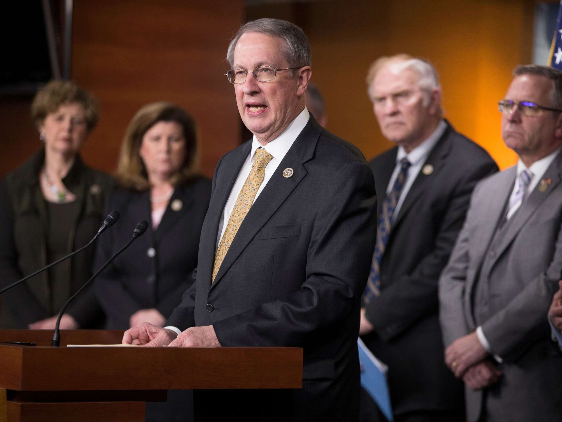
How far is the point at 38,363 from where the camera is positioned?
290cm

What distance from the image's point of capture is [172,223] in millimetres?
7283

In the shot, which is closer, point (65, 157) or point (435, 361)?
point (435, 361)

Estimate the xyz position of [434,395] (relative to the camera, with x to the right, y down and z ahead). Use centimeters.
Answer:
(69, 83, 672)

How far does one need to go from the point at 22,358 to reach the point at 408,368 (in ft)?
13.3

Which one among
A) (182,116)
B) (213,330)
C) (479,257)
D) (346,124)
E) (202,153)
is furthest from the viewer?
(346,124)

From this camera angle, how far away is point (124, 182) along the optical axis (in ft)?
24.9

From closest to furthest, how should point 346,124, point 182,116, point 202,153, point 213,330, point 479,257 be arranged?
point 213,330
point 479,257
point 182,116
point 202,153
point 346,124

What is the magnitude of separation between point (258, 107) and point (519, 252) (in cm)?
224

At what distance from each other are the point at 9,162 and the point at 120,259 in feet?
13.4

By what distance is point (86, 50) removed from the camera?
1069 cm

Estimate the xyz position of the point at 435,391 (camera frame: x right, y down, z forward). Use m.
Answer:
(0.70, 0.81, 6.73)

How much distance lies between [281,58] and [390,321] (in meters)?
2.87

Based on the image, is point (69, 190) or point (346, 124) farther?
point (346, 124)

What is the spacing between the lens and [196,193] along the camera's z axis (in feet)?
24.3

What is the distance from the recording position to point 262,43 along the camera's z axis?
3.99 meters

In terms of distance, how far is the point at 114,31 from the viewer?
420 inches

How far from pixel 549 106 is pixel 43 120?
3162 millimetres

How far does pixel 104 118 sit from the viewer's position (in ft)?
35.3

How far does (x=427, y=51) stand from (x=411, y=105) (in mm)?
4866

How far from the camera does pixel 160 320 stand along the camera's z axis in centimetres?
684

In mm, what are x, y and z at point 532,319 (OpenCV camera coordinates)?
(975, 422, 5761)

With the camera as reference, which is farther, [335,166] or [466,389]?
[466,389]
